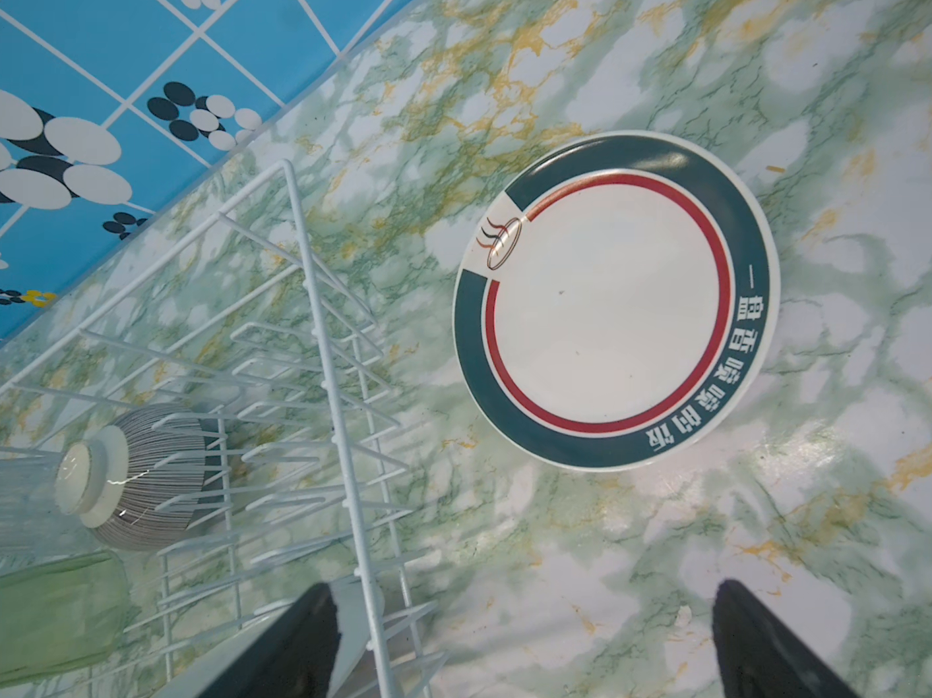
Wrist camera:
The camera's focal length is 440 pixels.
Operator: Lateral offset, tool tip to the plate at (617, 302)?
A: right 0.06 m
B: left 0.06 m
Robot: A
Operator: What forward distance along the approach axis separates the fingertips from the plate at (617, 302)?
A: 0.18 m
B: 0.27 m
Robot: A
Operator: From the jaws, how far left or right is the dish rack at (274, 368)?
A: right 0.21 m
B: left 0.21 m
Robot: B
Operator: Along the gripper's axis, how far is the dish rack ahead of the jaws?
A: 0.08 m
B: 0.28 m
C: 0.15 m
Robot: B
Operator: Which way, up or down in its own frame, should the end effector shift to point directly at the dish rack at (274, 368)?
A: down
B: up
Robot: A
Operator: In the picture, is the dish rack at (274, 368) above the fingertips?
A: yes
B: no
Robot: A
